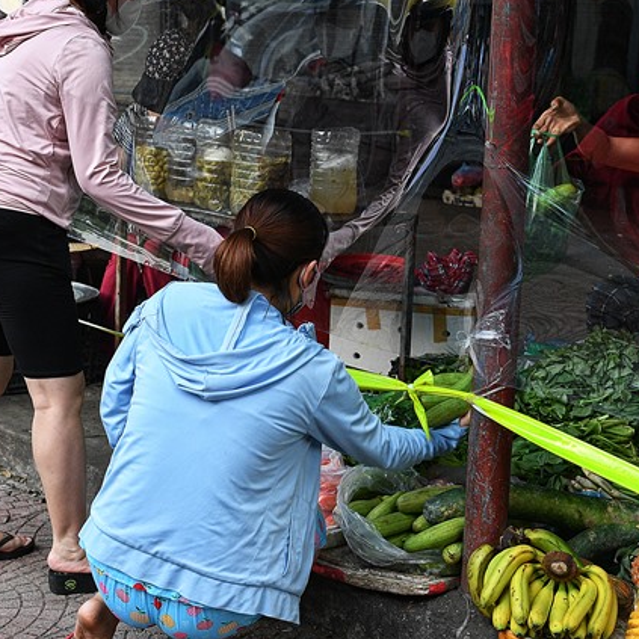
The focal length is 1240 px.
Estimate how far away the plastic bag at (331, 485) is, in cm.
374.8
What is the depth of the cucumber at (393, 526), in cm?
347.5
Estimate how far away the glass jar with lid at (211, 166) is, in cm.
386.7
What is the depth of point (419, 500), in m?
3.561
